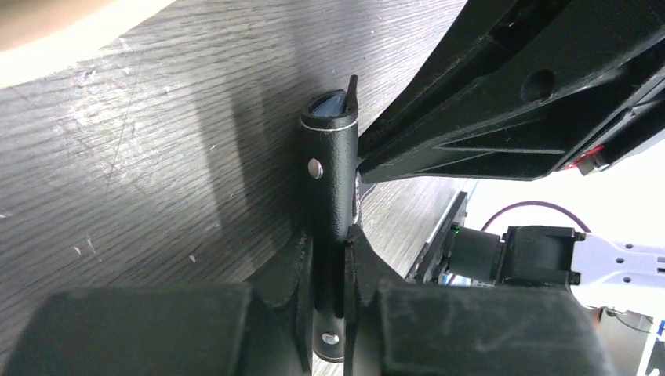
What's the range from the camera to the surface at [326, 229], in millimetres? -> It's about 118mm away.
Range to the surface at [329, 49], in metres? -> I'd say 0.154m.
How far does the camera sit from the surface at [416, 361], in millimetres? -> Approximately 31mm.
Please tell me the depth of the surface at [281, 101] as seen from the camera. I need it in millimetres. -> Approximately 134mm.
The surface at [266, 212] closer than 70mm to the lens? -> No
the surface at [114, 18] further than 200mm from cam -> No
